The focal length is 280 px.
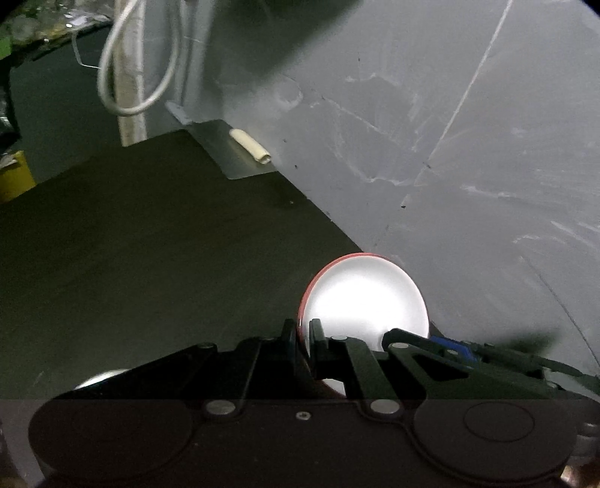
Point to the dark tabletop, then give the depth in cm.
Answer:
(169, 244), 28.6 cm

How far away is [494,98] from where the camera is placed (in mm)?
161

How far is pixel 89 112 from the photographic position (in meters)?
0.666

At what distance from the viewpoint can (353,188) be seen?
323 mm

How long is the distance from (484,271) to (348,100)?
9.04 inches

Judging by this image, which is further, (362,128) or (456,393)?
(362,128)

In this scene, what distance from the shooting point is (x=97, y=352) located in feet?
0.643

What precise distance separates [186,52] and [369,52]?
0.458m

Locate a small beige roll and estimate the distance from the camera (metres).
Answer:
(251, 146), 0.402 metres

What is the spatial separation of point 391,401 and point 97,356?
25.6 centimetres

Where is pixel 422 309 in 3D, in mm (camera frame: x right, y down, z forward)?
(78, 34, 171)

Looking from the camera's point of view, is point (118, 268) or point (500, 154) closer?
point (500, 154)

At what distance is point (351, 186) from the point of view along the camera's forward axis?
1.062 ft

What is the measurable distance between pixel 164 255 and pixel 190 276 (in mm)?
42

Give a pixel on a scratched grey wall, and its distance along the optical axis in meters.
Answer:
[450, 150], 0.216 meters

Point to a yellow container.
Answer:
(15, 176)

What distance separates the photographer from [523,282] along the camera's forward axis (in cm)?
20.7

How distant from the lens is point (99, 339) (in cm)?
20.3

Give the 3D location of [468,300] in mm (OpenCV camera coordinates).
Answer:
(179, 47, 265)

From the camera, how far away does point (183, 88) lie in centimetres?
52.1

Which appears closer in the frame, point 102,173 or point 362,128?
point 362,128
